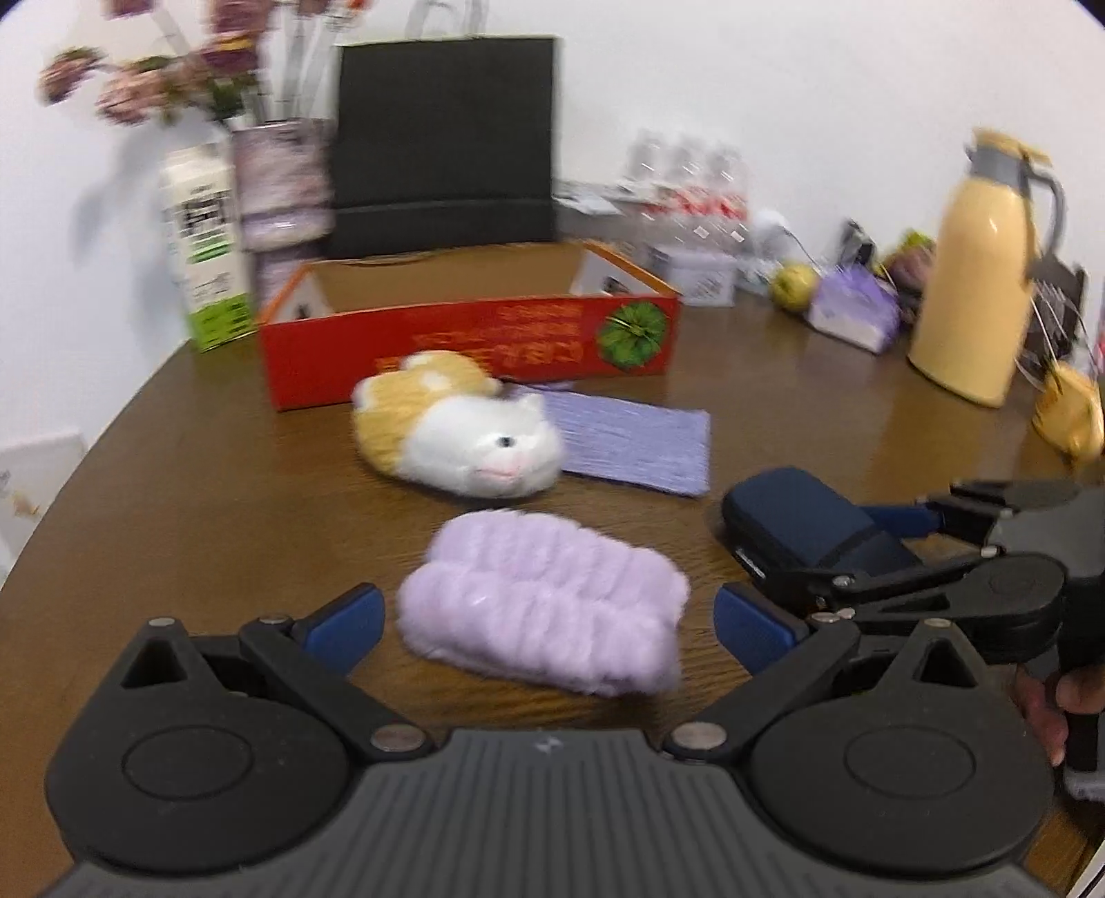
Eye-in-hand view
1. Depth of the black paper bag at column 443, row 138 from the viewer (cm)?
46.9 cm.
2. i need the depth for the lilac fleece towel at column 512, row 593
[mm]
163 mm.
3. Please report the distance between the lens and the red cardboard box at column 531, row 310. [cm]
35.9 cm.
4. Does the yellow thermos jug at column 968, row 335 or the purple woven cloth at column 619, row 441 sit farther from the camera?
The yellow thermos jug.
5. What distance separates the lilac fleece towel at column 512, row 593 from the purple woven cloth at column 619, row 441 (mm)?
176 mm.
